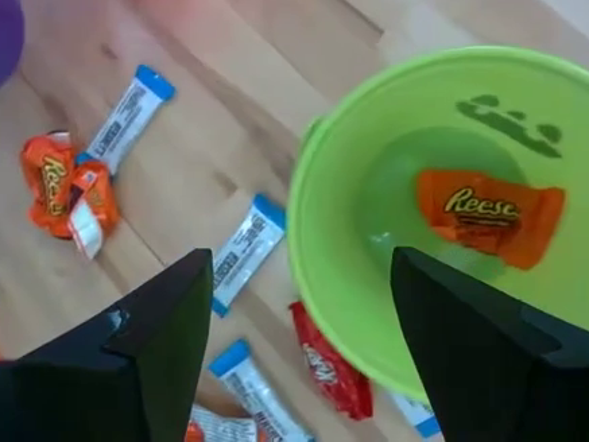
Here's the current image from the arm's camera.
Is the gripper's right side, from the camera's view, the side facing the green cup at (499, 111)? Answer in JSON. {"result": "yes"}
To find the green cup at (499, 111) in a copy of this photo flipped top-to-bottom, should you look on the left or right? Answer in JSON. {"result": "right"}
